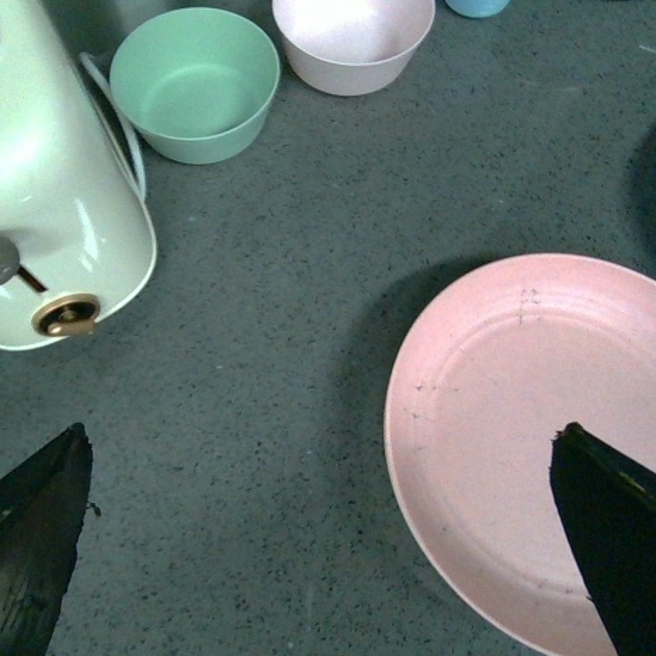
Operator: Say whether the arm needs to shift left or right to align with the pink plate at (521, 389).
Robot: right
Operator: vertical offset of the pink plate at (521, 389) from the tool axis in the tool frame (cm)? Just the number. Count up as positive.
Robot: -13.6
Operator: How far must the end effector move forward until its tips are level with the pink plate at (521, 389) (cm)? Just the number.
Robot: 20.1
